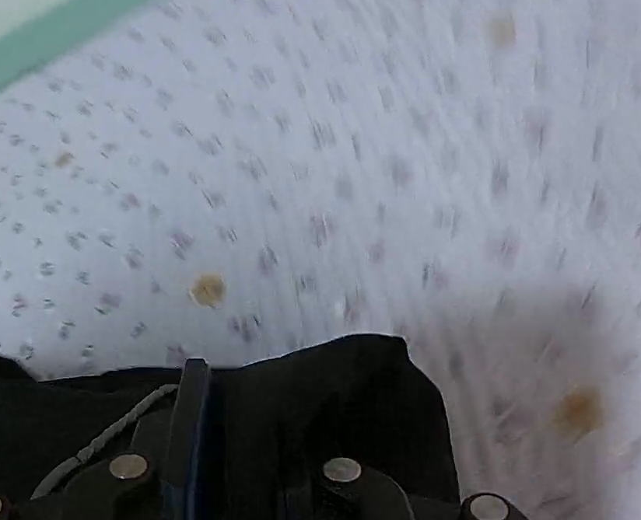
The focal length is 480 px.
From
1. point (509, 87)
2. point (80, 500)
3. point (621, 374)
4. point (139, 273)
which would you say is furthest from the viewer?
point (139, 273)

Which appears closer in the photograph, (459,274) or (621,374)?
(621,374)

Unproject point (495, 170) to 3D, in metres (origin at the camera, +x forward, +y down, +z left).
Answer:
(0.205, -0.039, -0.080)

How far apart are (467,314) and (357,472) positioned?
134mm

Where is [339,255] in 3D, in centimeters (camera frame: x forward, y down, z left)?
(24.8, -0.2, -1.0)

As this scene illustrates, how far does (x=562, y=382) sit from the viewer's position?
0.164 meters

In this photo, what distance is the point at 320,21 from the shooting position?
0.969ft

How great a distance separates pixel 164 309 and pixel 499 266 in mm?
184

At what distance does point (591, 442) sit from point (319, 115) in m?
0.231

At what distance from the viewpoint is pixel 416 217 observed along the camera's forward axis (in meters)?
0.231

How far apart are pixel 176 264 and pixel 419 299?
0.148m

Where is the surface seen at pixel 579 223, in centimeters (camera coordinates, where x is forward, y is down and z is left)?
(17.0, -1.4, -10.4)

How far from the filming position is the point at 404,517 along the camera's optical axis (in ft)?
0.227

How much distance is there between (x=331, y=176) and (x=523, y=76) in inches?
4.74

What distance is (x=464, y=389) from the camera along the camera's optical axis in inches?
7.59

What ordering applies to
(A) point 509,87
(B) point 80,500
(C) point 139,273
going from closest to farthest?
(B) point 80,500, (A) point 509,87, (C) point 139,273

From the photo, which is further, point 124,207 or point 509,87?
point 124,207

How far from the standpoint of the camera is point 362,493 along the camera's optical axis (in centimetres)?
7.5

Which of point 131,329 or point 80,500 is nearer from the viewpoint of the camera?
point 80,500

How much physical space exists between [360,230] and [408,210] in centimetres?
2.8

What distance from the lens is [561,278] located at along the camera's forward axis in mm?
173

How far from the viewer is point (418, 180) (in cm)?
23.5

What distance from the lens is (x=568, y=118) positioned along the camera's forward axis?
0.585ft
